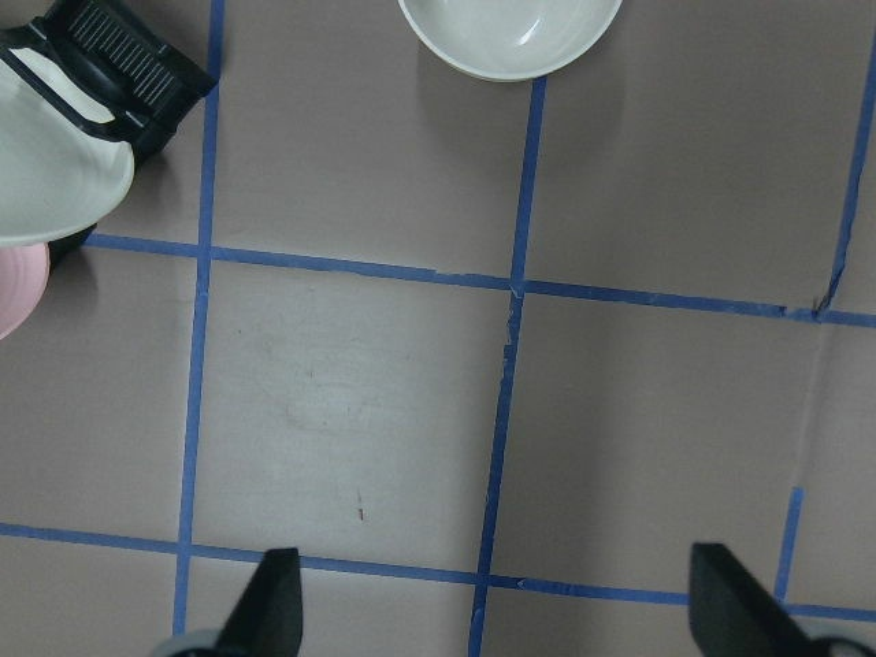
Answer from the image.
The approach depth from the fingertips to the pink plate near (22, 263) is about 12 in.
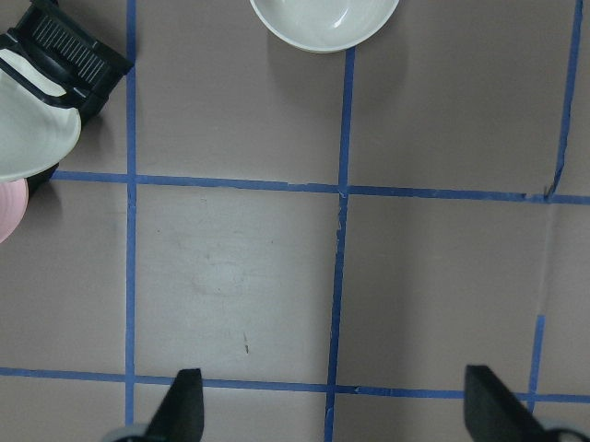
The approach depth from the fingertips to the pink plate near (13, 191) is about 12 in.
